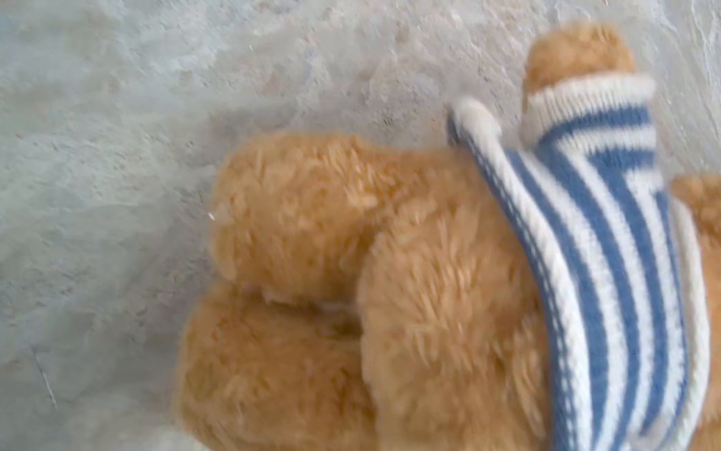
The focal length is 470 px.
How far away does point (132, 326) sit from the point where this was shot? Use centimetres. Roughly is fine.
Roughly 24 cm.
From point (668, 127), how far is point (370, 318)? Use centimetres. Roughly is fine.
38 cm or so.
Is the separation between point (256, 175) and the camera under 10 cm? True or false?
false
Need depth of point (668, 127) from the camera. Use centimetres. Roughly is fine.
About 38 cm.
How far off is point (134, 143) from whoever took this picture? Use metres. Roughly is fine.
It's 0.26 m away.
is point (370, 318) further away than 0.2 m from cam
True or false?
false
